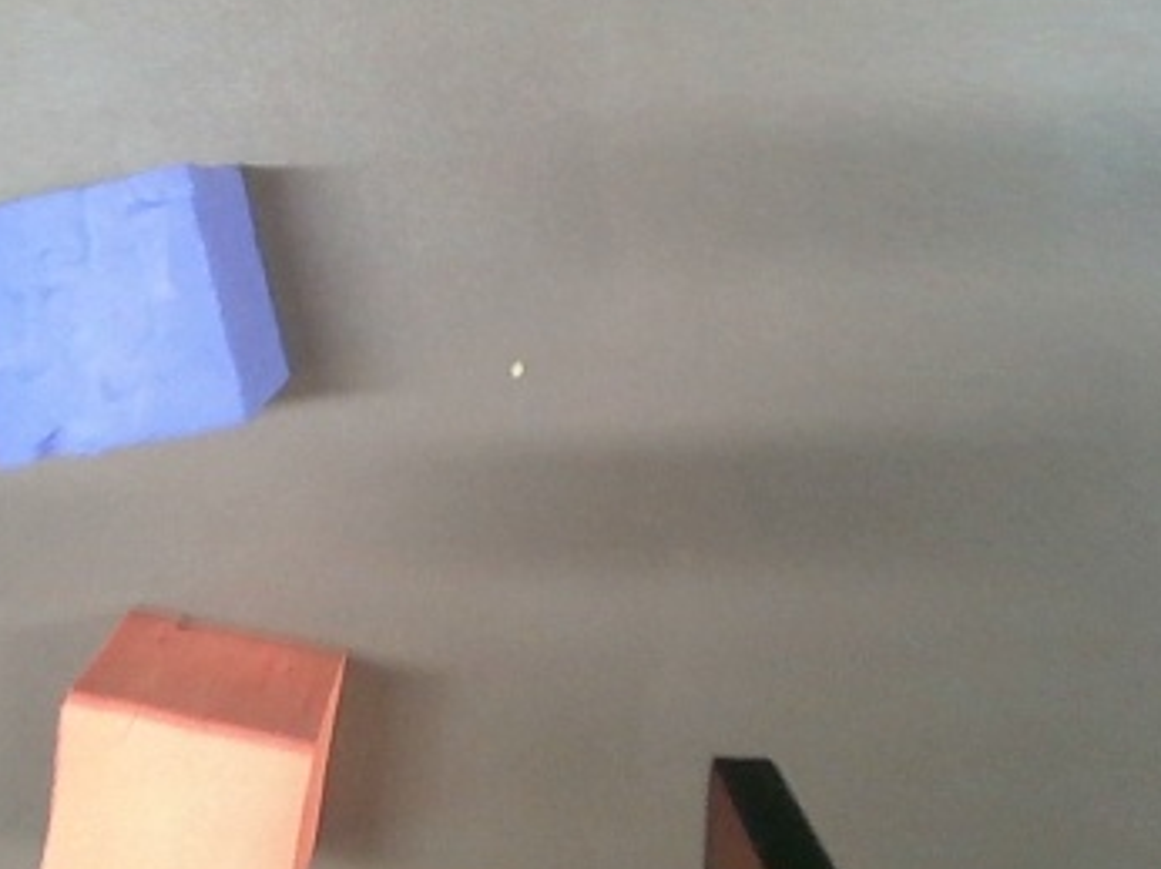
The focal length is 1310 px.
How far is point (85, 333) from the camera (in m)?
0.289
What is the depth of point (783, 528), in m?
0.344
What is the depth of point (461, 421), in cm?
34.6
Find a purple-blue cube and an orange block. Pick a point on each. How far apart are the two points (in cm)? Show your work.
Purple-blue cube: pixel (115, 307), depth: about 28.8 cm
Orange block: pixel (189, 756), depth: about 30.5 cm
Difference across the image: about 10.6 cm
Depth difference = 30.5 - 28.8 = 1.7 cm
Straight-line distance = sqrt(difference across the image^2 + depth difference^2) = sqrt(10.6^2 + 1.7^2) = 10.7 cm
